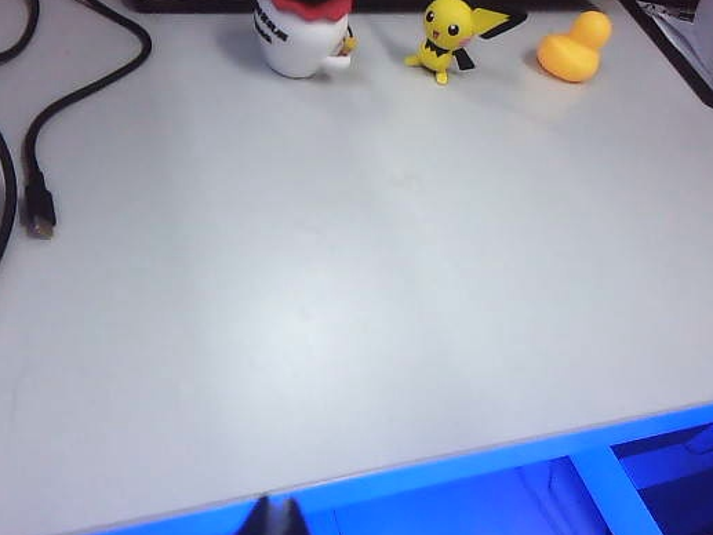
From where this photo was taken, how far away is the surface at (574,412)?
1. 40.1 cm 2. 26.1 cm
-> 2
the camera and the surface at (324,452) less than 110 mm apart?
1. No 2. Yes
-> 1
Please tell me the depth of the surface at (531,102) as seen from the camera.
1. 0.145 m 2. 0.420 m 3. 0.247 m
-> 2
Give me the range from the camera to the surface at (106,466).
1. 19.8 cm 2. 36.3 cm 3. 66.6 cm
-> 1
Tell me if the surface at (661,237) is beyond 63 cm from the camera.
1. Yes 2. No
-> 2
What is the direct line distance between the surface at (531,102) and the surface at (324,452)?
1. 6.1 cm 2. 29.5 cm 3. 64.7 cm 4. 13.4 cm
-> 2
